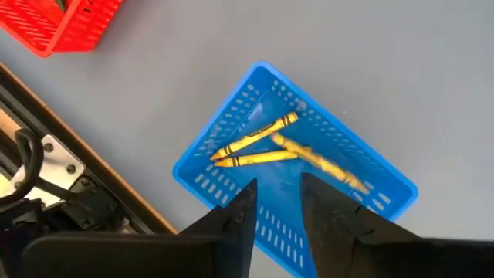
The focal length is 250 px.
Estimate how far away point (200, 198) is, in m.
0.197
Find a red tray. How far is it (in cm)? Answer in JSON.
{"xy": [33, 30], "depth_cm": 21.2}
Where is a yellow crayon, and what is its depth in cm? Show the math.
Location: (290, 118)
Edge pixels: (210, 159), (297, 114)
Apparent span = √((297 − 210)² + (159 − 114)²) = 98 px
Actual span ≈ 9.1 cm
Depth = focal length × actual span / apparent span = 250 × 9.1 / 98 = 23.2 cm
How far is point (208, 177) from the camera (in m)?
0.225
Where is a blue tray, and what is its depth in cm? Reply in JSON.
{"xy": [265, 96], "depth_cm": 23.4}
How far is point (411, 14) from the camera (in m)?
0.215
